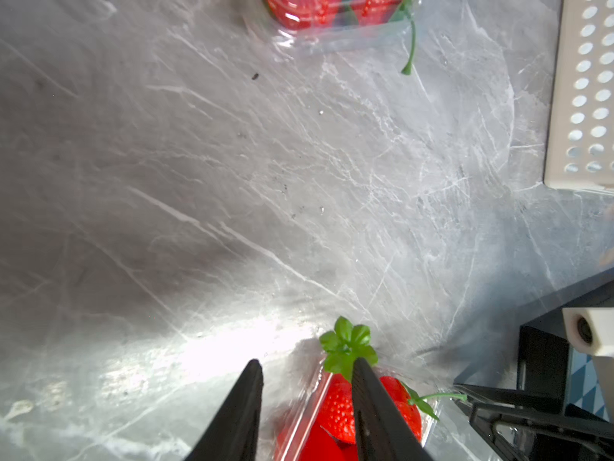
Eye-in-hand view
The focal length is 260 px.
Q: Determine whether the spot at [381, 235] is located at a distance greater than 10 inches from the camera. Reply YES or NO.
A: NO
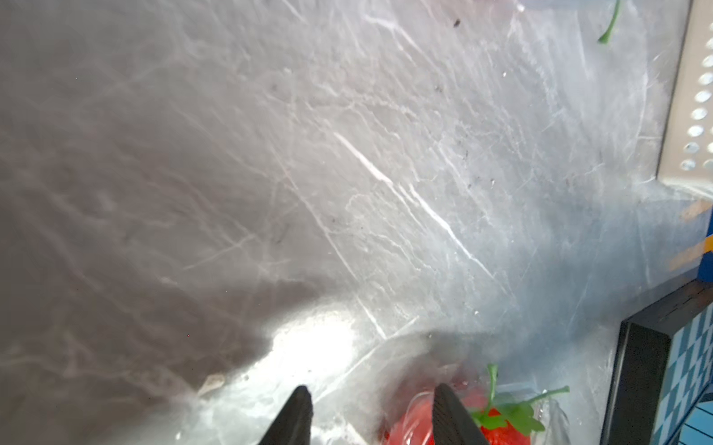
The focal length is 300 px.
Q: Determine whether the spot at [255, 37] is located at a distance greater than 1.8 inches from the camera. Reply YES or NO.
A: YES
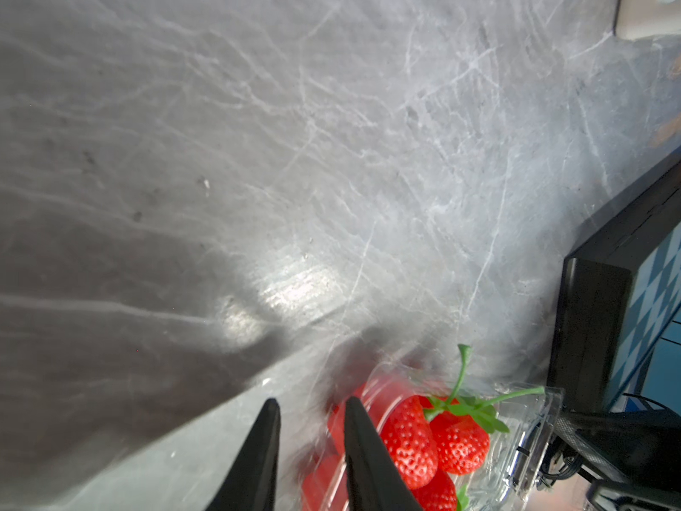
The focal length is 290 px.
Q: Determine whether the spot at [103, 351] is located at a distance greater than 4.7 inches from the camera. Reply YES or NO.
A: NO
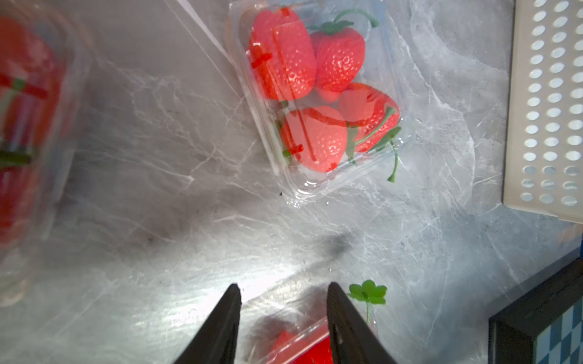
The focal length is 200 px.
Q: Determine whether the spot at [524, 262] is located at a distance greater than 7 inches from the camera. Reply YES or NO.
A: YES
